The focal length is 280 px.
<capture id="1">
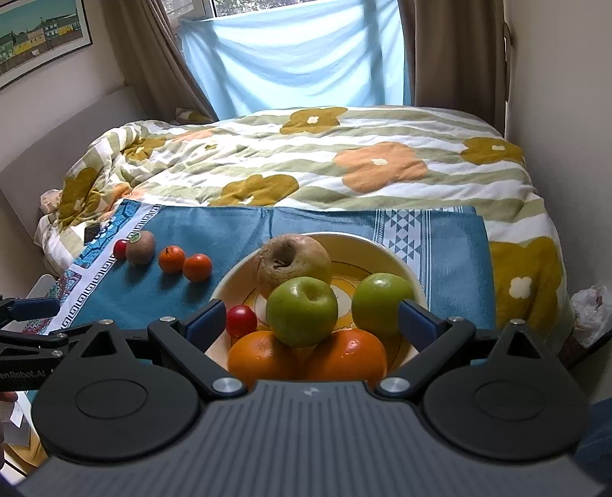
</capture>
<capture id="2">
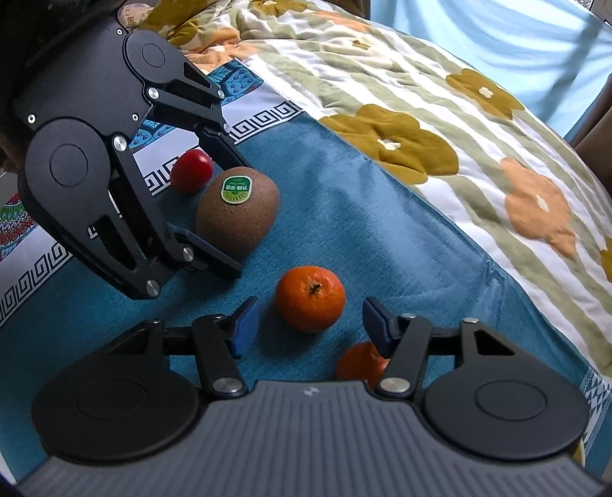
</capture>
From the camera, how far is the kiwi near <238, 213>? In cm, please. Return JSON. {"result_cm": 16.5}
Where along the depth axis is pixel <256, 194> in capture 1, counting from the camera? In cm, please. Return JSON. {"result_cm": 82.2}
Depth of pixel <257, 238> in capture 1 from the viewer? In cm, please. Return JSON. {"result_cm": 37.8}
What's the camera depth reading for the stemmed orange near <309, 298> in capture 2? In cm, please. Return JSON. {"result_cm": 14.8}
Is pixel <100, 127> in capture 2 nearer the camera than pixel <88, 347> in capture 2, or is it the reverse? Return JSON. {"result": "pixel <100, 127> in capture 2"}
